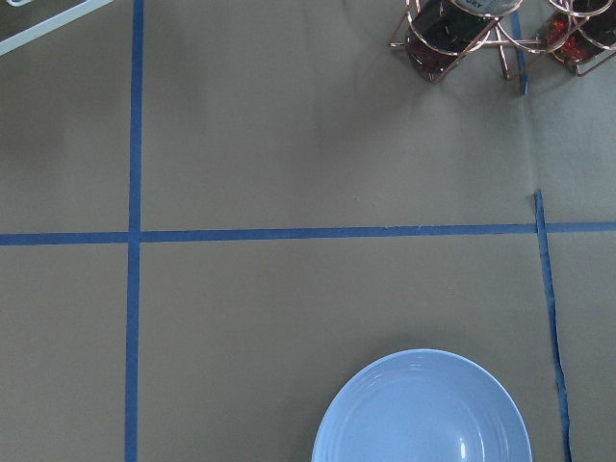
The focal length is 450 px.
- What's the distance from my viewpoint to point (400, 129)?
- 43.3 cm
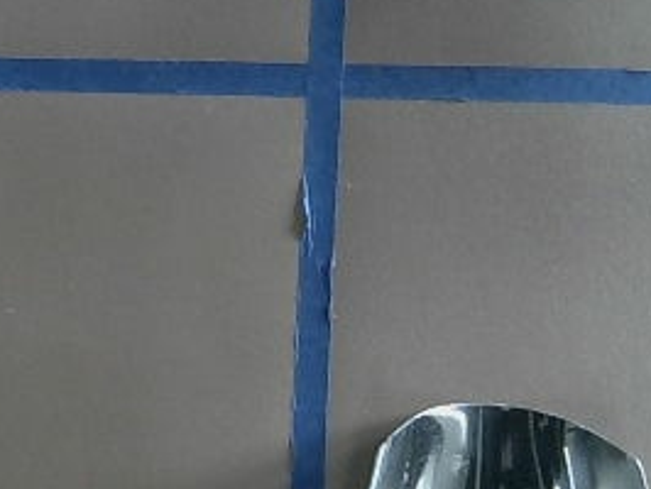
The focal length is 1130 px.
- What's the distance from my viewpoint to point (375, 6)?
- 34.4 cm
